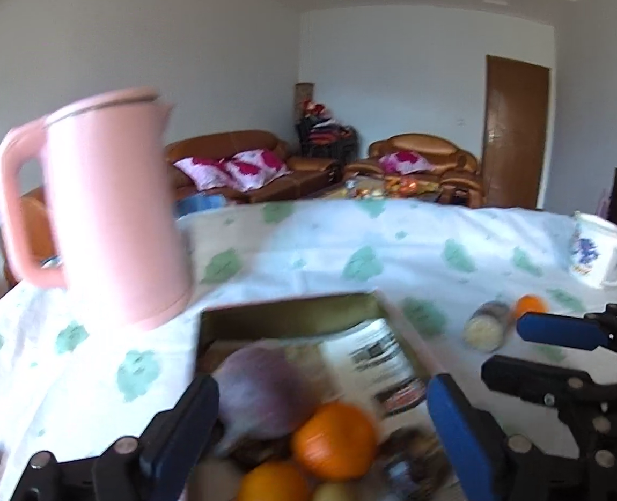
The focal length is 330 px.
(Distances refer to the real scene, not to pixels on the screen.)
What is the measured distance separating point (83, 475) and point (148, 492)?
2.1 centimetres

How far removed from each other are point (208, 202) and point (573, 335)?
63.16 inches

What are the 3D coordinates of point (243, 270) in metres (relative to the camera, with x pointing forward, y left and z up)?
(0.401, 0.081, -0.023)

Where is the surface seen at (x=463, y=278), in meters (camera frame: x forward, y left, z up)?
(0.382, -0.196, -0.032)

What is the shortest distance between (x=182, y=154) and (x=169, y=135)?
32.3cm

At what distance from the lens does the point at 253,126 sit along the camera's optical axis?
3719 mm

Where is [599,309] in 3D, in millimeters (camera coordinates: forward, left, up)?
(302, -386, -63)

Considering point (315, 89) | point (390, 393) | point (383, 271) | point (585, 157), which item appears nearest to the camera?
point (390, 393)

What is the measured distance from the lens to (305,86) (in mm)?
4395

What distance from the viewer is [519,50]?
300.2 cm

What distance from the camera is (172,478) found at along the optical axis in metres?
0.065

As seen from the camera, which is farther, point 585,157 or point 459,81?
point 459,81

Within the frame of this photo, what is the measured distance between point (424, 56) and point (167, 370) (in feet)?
15.065

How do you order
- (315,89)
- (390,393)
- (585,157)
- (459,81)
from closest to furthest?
(390,393), (585,157), (459,81), (315,89)

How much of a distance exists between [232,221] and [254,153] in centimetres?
281.8

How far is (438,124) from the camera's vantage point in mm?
3832

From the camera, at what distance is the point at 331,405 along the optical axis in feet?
0.533

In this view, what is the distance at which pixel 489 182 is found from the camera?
12.483ft

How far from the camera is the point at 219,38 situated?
114.26 inches

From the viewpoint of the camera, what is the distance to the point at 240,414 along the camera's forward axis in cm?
14.0

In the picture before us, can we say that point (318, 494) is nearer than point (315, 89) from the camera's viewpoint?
Yes

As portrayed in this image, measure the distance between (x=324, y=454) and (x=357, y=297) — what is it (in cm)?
14.6

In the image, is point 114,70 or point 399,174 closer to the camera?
point 114,70
